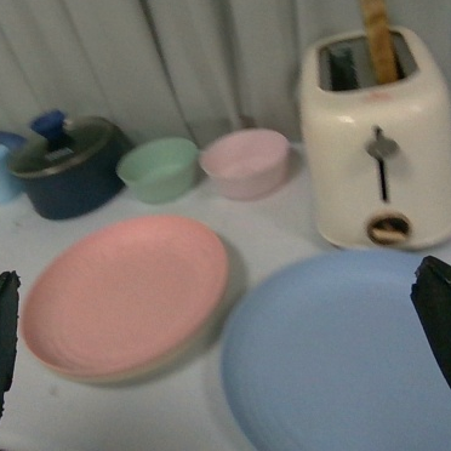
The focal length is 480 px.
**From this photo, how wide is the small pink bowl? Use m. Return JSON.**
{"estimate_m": 0.115}

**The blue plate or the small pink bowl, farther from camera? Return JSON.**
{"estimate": "small pink bowl"}

